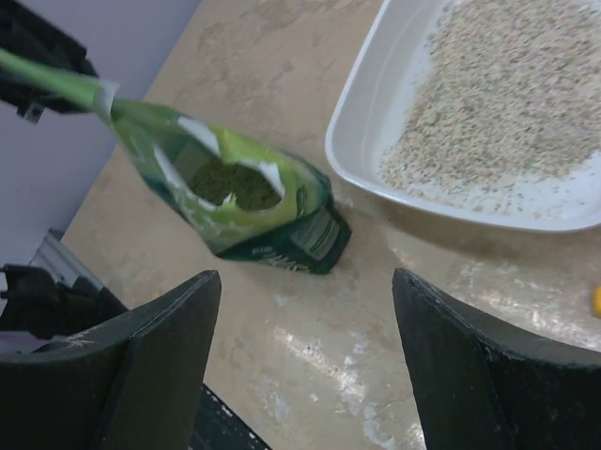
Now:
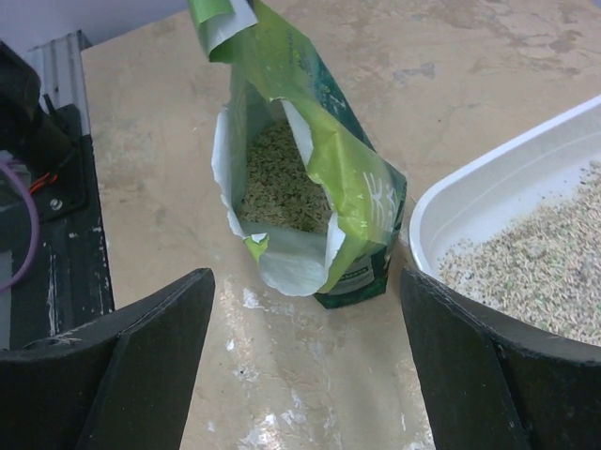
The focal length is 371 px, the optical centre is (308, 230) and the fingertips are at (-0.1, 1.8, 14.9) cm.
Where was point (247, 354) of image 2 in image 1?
[304, 333]
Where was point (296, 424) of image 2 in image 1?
[366, 349]
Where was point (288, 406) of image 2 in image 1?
[353, 342]
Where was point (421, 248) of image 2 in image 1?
[357, 177]
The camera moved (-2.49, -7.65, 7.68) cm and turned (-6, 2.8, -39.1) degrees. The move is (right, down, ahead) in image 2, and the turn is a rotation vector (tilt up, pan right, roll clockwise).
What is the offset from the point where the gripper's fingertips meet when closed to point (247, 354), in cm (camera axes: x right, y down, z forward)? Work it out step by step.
Same point in image 1: (304, 333)
Lens distortion: small
Without the rotation = (304, 333) rotated by (6, -2.8, 39.1) degrees = (237, 265)
Shift in y = 265 − 354 = -89 px
Pixels from centre = 265 − 230 = 35 px
Depth = (focal length × move down − pixels from centre × move ahead) / shift = (371 × (-7.65) − 35 × 7.68) / (-89) = (-2838.15 − 268.8) / (-89) = -3106.95 / (-89) = 34.9 cm
Right of the camera = (x − centre x) × depth / focal length = (247 − 308) × 34.9 / 371 = -5.7 cm
Down from the camera = (y − centre y) × depth / focal length = (354 − 230) × 34.9 / 371 = 11.7 cm
From the fingertips = (right, down, depth) − fingertips = (-5.7, 11.7, 34.9) − (-0.1, 1.8, 14.9) = (-5.6, 9.9, 20.0) cm
Is that point where the fingertips would close? no
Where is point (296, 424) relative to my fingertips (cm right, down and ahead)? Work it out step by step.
Same point in image 1: (366, 349)
Lens distortion: small
Without the rotation = (366, 349) rotated by (6, -2.8, 39.1) degrees = (275, 314)
Shift in y = 314 − 424 = -110 px
Pixels from centre = 314 − 230 = 84 px
Depth = (focal length × move down − pixels from centre × move ahead) / shift = (371 × (-7.65) − 84 × 7.68) / (-110) = (-2838.15 − 645.12) / (-110) = -3483.27 / (-110) = 31.7 cm
Right of the camera ≈ -1.0 cm
Down from the camera ≈ 16.8 cm
From the fingertips = (right, down, depth) − fingertips = (-1.0, 16.8, 31.7) − (-0.1, 1.8, 14.9) = (-0.9, 15.0, 16.8) cm
Is that point where the fingertips would close? no
